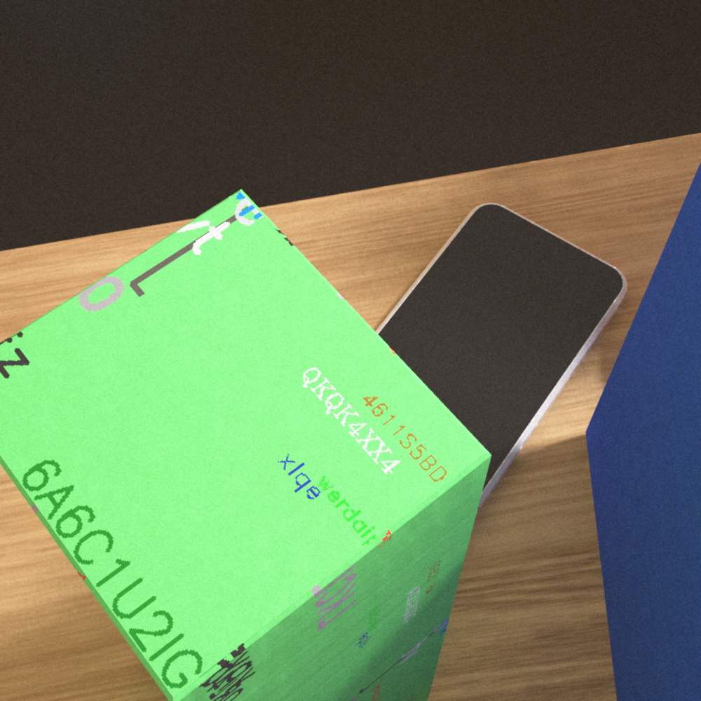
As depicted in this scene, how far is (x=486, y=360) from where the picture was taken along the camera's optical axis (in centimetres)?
42.2

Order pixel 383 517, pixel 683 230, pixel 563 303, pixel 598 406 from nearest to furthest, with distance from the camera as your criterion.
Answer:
pixel 383 517, pixel 683 230, pixel 598 406, pixel 563 303

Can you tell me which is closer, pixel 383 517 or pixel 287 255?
pixel 383 517

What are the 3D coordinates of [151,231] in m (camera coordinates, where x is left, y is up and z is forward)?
(0.081, 0.048, 0.460)

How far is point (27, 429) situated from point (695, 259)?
169mm

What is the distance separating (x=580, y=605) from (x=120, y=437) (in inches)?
9.33

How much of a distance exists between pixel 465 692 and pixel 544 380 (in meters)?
0.116

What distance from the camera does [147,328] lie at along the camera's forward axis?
20.2 cm

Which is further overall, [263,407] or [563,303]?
[563,303]

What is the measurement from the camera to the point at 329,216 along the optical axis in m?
0.463

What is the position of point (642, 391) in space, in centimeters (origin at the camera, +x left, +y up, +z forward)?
(-8.6, -1.2, 33.2)

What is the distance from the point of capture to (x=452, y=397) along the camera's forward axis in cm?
41.5

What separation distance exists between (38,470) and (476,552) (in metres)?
0.233

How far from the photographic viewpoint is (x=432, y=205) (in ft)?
1.527

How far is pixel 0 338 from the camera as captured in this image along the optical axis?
0.437 metres

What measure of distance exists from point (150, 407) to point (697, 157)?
347 mm

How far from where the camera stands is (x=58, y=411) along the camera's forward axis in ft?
0.636

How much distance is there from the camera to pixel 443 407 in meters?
0.194

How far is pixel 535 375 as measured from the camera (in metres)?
0.419

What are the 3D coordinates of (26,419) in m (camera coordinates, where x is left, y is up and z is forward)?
(0.055, -0.012, 0.193)

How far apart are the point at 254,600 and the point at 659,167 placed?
349 millimetres

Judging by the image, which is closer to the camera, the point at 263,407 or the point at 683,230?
the point at 263,407

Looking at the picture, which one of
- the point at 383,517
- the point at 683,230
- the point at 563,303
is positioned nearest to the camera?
the point at 383,517
